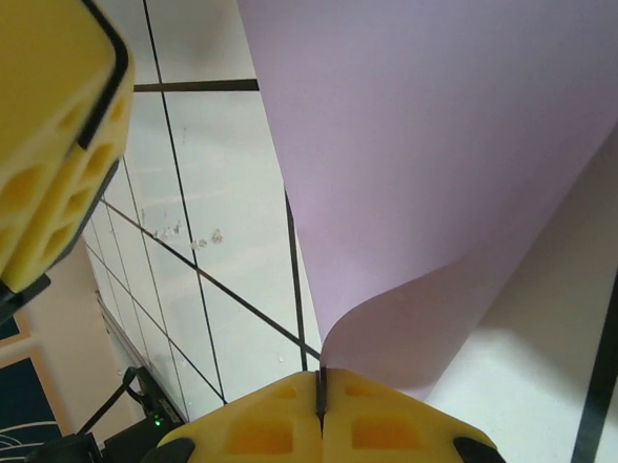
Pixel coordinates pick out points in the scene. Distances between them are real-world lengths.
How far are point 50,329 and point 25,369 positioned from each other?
0.225ft

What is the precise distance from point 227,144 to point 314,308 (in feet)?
0.245

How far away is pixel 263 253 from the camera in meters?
0.173

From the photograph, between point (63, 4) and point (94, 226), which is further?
point (94, 226)

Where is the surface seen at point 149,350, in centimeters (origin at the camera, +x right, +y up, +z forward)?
(-17.1, -12.7, 44.2)

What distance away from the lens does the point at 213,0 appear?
5.77 inches

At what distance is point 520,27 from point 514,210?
3.4 centimetres

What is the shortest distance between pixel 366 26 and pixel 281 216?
74mm

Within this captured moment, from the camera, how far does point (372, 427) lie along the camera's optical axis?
71 mm

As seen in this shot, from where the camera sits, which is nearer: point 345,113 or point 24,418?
point 345,113

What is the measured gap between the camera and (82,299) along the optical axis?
2.088ft

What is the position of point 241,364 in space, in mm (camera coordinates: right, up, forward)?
(-38, -76, 234)

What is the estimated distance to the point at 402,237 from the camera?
0.109 meters

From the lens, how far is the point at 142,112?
0.238m

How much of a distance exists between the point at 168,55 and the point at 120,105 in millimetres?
123

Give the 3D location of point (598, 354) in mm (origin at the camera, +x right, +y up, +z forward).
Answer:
(56, -24, 78)

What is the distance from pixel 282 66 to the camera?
0.419 feet

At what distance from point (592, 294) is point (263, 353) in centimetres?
15.5

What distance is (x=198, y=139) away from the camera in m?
0.190

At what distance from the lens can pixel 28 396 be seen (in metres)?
0.630

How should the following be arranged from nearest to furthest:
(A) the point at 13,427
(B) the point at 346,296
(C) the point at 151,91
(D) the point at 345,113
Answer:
1. (D) the point at 345,113
2. (B) the point at 346,296
3. (C) the point at 151,91
4. (A) the point at 13,427

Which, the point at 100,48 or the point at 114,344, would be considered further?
the point at 114,344

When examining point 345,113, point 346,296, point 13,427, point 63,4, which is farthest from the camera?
point 13,427
